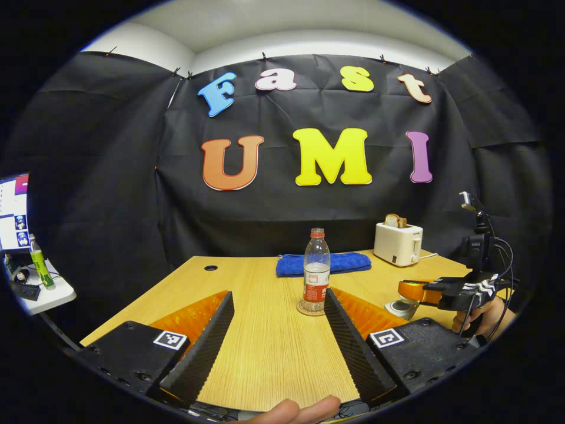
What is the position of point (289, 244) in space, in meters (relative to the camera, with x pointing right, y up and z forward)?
(0.032, -0.163, 0.804)

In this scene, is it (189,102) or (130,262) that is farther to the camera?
(189,102)

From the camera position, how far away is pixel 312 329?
0.315m

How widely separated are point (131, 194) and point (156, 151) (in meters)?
0.291

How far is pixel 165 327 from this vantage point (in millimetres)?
72

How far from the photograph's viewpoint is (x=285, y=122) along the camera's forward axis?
0.776 m

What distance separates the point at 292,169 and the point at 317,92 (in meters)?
0.511

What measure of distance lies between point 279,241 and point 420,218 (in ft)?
2.349

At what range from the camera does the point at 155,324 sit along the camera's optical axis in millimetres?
72

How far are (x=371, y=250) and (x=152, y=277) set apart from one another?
1035mm

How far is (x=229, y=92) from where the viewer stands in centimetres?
80.0

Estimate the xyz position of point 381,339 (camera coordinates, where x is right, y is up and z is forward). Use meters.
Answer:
(0.048, -0.069, 0.059)

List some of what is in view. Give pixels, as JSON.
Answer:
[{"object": "white side table", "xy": [50, 294]}, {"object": "screen", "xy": [12, 212]}, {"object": "green bottle", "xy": [40, 268]}]

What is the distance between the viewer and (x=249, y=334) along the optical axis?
0.977 ft

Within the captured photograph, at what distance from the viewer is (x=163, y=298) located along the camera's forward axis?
1.254 ft

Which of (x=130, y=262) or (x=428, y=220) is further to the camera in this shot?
(x=428, y=220)

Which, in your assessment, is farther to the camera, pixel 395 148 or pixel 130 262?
pixel 395 148

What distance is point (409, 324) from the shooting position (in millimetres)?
64
